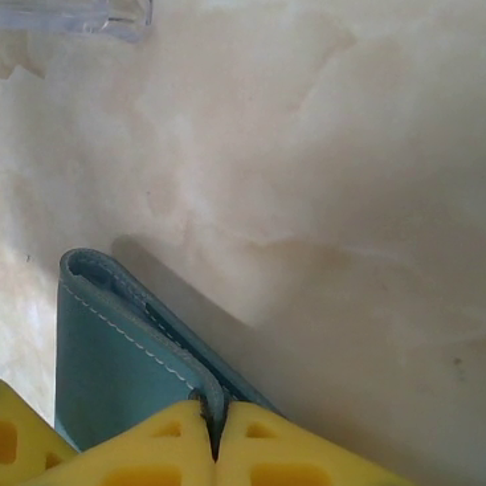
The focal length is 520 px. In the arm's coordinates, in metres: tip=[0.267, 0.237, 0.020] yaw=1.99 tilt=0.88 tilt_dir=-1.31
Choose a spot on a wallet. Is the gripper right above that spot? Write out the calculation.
Wallet: pixel (130, 359)
Where the gripper would land: (257, 410)
Offset right in the image ≈ -0.024 m
Offset up in the image ≈ 0.005 m
Image right, in the arm's axes = (cos(yaw), sin(yaw)) = (cos(1.99), sin(1.99)) = (-0.407, 0.913)
Image up, in the arm's axes = (-sin(yaw), cos(yaw)) = (-0.913, -0.407)
Move = offset right × image right + offset up × image up = -0.024 × (-0.407, 0.913) + 0.005 × (-0.913, -0.407) = (0.005, -0.024) m
Target = tip + move = (0.267, 0.237) + (0.005, -0.024) = (0.272, 0.213) m
Distance to move = √(0.005² + (-0.024)²) = 0.025 m
Lined up (within 0.02 m)? 0.025 ≥ 0.02, so no
